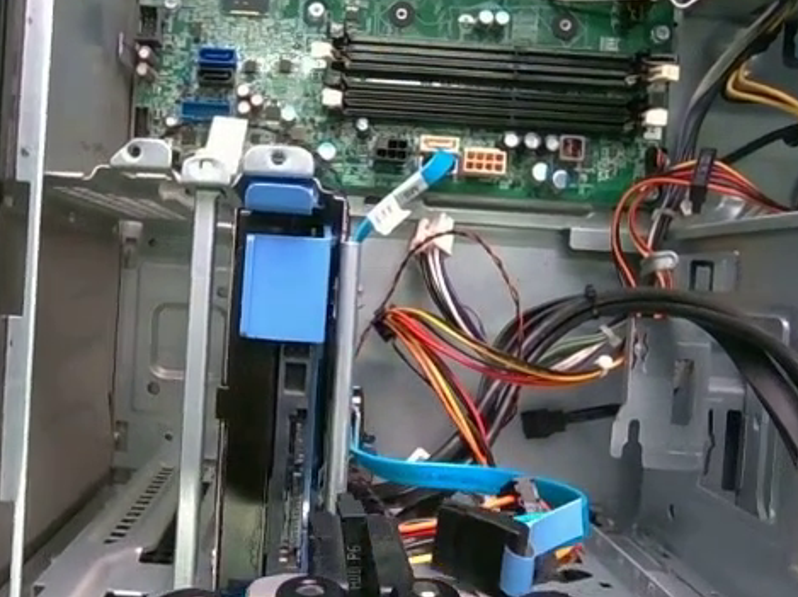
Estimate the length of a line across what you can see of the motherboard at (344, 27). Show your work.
Real size ≈ 24.5 cm
Edge pixels: (140, 19), (674, 41)
Size in pixels = √((674 − 140)² + (41 − 19)²) = 534 px
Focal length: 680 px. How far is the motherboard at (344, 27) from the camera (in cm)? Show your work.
Distance from the camera = focal length × real size ÷ size in pixels = 680 × 24.5 ÷ 534 = 31.2 cm
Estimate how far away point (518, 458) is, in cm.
32.8
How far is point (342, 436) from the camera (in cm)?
18.1
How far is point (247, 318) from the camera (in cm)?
16.9
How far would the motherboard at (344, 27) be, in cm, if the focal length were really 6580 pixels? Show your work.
Distance from the camera = focal length × real size ÷ size in pixels = 6580 × 24.5 ÷ 534 = 301.9 cm
